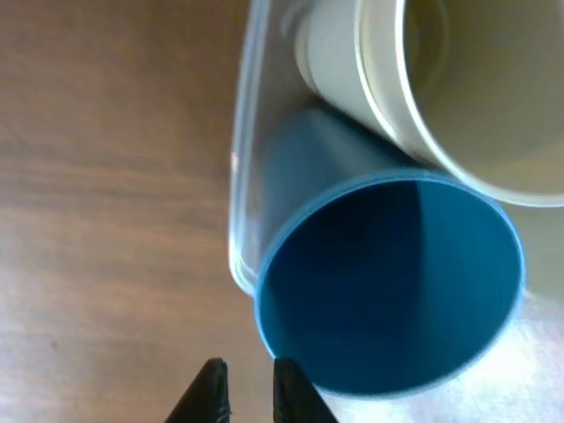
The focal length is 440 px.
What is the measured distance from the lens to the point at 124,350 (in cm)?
33.7

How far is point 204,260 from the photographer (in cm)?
32.4

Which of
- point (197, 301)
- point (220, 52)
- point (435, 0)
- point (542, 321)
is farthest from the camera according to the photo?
point (542, 321)

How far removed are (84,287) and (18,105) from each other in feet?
0.44

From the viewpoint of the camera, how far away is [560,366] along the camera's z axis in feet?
1.27

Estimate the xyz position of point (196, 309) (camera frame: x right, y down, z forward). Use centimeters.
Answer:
(-6.6, 7.5, 33.4)

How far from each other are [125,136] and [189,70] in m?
0.06

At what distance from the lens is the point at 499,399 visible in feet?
1.28

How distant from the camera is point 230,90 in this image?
29.4 centimetres

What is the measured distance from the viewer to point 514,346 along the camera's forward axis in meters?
0.38

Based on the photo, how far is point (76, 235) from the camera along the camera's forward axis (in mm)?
308

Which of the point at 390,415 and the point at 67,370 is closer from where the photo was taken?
the point at 67,370

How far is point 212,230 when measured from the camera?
31.9 cm

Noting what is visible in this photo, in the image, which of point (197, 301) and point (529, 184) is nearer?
point (529, 184)

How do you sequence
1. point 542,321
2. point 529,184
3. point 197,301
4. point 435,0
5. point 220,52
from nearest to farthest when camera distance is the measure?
point 529,184 → point 435,0 → point 220,52 → point 197,301 → point 542,321

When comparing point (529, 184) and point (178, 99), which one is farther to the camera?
point (178, 99)

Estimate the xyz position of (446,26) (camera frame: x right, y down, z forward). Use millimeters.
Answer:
(94, -106, 262)

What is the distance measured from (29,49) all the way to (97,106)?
53 millimetres

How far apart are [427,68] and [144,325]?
268 millimetres

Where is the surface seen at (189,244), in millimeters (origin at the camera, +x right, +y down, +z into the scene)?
(-68, 24, 319)

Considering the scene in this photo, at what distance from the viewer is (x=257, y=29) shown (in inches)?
7.68

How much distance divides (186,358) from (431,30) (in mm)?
289

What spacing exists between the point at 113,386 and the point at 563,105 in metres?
0.35
